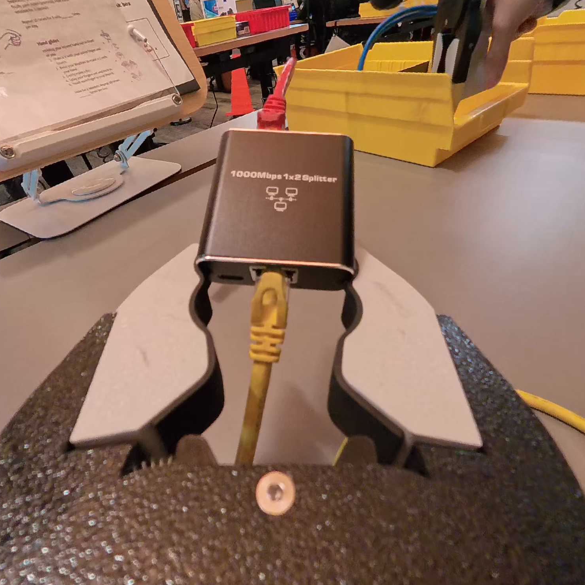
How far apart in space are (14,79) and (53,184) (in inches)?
66.98

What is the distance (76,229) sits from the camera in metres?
0.372

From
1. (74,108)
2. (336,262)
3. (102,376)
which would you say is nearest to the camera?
(102,376)

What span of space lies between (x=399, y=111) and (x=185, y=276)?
1.253ft

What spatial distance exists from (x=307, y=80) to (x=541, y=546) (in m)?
0.516

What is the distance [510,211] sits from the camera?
0.311m

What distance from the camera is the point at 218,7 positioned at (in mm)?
1950

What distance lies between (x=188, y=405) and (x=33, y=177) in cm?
45.2

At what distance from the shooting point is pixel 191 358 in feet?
0.249

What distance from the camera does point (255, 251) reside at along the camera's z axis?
102 mm

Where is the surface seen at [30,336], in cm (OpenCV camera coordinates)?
(-21.2, 3.4, 24.8)

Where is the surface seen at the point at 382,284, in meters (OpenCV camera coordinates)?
(0.028, -0.003, 0.103)

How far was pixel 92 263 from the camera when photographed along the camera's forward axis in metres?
0.317

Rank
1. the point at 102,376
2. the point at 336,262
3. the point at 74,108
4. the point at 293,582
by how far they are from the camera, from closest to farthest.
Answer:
the point at 293,582, the point at 102,376, the point at 336,262, the point at 74,108

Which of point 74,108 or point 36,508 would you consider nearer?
point 36,508

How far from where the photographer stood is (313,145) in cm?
11.6

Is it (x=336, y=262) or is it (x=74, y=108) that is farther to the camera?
(x=74, y=108)

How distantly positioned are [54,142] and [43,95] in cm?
5.3

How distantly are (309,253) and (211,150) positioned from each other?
0.509 meters

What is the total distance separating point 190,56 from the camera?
399mm

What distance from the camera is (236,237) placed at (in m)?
0.103

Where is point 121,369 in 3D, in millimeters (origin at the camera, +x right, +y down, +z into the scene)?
(-40, 17, 73)
